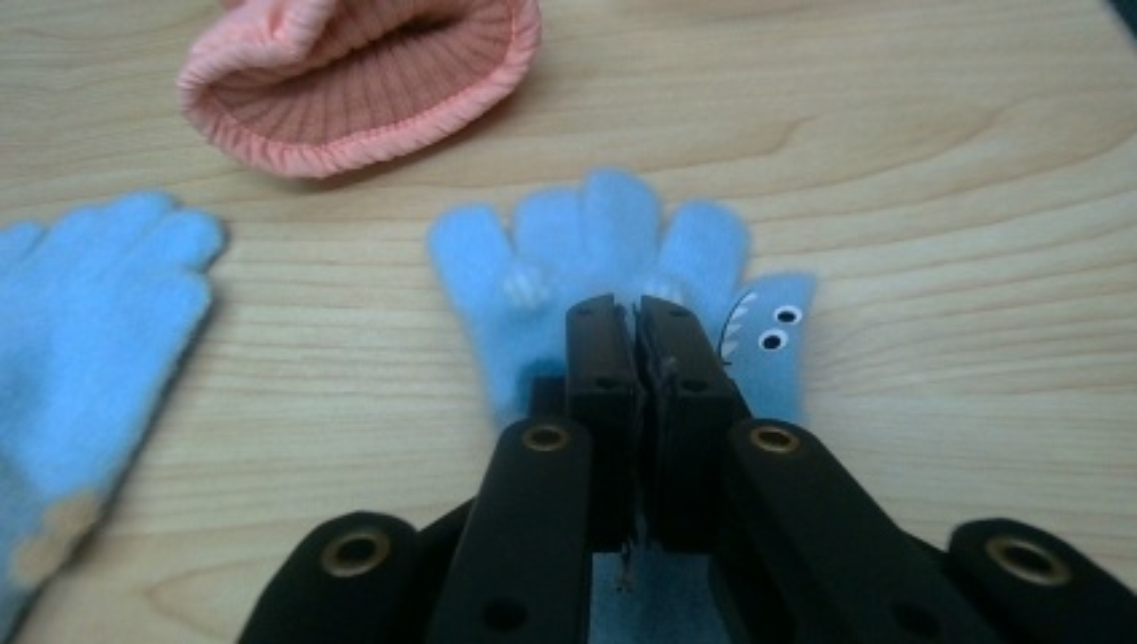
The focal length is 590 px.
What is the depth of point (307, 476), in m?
0.133
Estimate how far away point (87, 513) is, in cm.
12.8
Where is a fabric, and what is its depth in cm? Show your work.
Location: (328, 84)
Opposite edges: (181, 88), (513, 88)
Size in pixels = 513 - 181 = 332 px
Physical size ≈ 8.6 cm
Distance from the camera = focal length · physical size / size in pixels = 590 · 8.6 / 332 = 15.3 cm
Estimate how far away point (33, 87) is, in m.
0.235
